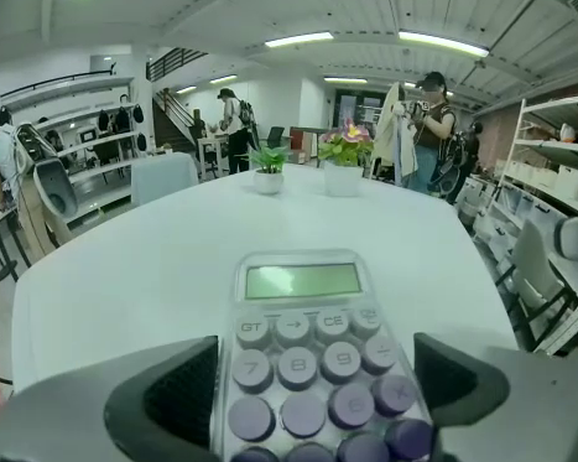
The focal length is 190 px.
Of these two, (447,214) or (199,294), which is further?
(447,214)

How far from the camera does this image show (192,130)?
3336 mm

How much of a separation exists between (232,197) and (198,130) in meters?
3.83

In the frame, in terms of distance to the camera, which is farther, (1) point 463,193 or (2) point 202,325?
(1) point 463,193

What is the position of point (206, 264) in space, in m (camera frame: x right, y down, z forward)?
(-0.094, 0.037, 0.204)

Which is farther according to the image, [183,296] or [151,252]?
[151,252]

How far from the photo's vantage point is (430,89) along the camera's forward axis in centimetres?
103.9

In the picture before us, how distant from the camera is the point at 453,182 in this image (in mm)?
2017

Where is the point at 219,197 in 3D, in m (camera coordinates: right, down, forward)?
(-0.143, -0.069, 0.380)

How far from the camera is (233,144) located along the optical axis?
2.98 m

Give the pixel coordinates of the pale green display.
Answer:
[300,280]

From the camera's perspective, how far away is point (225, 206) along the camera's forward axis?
34.1 cm

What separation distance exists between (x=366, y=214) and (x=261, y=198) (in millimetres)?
209

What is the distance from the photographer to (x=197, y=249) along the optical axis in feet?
0.75

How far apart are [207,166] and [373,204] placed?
13.081 ft

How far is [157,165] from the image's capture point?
1781 mm

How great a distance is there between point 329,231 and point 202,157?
367.6 centimetres

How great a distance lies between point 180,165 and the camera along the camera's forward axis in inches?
76.52
